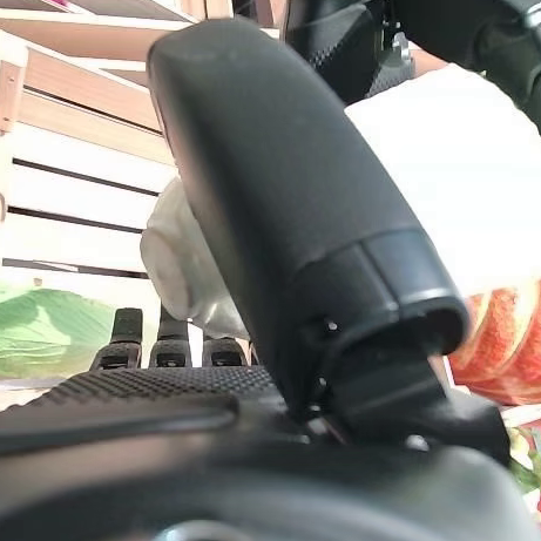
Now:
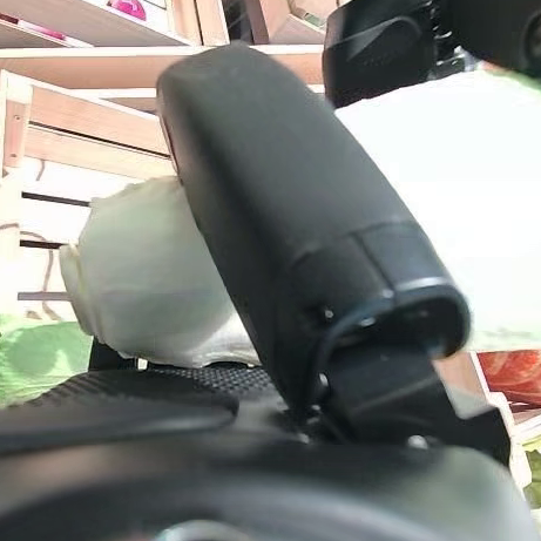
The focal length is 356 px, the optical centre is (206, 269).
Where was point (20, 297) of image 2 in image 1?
[5, 263]
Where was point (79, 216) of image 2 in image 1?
[69, 187]
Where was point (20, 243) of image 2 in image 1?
[8, 209]
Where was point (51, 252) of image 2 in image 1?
[39, 221]
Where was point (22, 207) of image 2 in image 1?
[12, 173]
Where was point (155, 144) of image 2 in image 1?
[151, 121]
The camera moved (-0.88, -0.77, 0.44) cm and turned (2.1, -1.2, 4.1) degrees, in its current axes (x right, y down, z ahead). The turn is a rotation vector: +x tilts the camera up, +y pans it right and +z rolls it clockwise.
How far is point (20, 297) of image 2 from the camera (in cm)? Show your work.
Match in image 1: (5, 263)
Lens distortion: small
With the camera's turn undone = (5, 263) rotated by (-2.1, 1.2, -4.1) degrees = (15, 290)
Shift in y = 290 - 297 = -7 px, too small to triangulate
Estimated depth ≈ 44.9 cm
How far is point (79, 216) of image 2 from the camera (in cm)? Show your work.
Match in image 1: (69, 187)
Lens distortion: small
With the camera's turn undone = (69, 187) rotated by (-2.1, 1.2, -4.1) degrees = (73, 211)
Shift in x = 73 - 79 = -6 px, too small to triangulate
Estimated depth ≈ 52.5 cm
